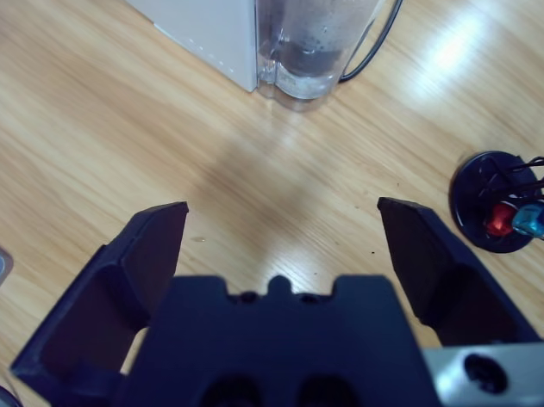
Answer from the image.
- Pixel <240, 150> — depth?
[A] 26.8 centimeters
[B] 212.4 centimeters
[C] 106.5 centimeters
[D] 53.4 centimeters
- [A]
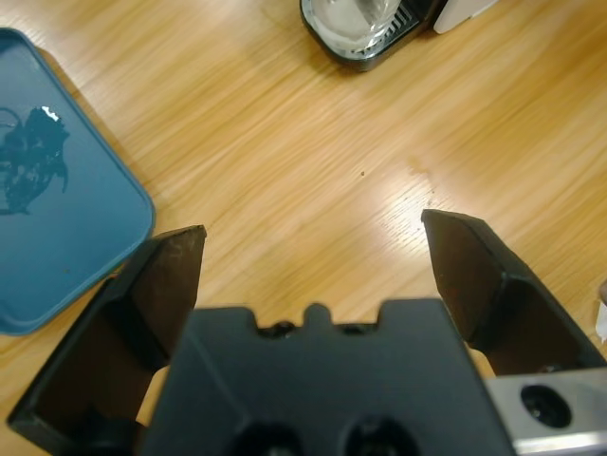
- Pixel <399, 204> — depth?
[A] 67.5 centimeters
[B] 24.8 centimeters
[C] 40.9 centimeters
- [B]
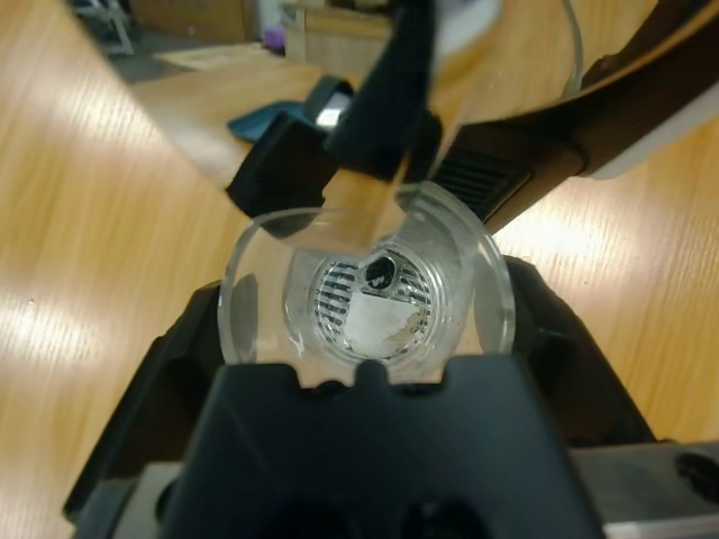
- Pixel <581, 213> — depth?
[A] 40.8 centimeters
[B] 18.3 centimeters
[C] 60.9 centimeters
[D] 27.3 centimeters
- [B]
